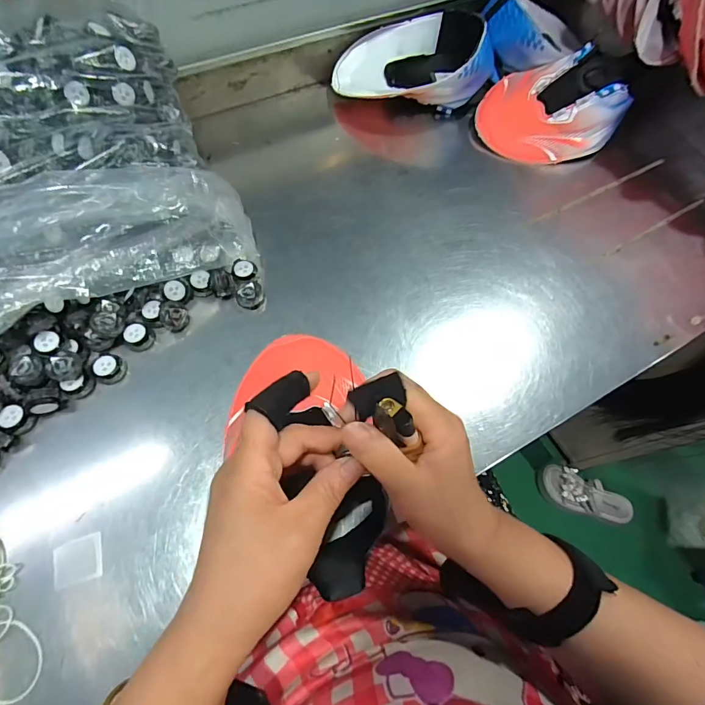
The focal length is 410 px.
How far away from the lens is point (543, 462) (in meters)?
1.14

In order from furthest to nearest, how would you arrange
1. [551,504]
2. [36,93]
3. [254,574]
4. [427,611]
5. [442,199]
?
[551,504] > [442,199] > [36,93] > [427,611] > [254,574]

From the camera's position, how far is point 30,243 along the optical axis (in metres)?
0.34

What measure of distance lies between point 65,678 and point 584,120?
0.75m

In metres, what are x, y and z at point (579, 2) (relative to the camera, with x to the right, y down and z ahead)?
(0.326, -0.503, 0.589)

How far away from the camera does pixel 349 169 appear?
50.7 cm

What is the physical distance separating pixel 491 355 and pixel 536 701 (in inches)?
10.84

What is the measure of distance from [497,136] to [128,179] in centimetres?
43.7

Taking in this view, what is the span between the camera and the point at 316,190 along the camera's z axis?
0.49 meters

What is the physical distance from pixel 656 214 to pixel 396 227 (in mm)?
329

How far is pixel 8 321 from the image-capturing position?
0.35m

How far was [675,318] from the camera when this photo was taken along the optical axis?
1.473ft

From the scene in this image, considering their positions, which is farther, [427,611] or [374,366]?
[374,366]

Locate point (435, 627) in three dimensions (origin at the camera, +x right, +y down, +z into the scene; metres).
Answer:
(0.064, 0.213, 0.317)

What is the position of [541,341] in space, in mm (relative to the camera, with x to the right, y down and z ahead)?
(200, -11, 432)

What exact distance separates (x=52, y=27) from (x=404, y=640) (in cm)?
61.8

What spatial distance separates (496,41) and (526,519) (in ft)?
3.56

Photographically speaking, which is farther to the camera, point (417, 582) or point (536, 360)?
point (536, 360)

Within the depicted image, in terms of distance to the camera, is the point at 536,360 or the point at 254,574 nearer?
the point at 254,574

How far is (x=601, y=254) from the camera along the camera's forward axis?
0.48m

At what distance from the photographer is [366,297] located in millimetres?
439

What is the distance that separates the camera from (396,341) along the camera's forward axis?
1.391 feet

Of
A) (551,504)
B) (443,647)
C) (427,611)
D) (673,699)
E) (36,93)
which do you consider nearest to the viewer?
(673,699)
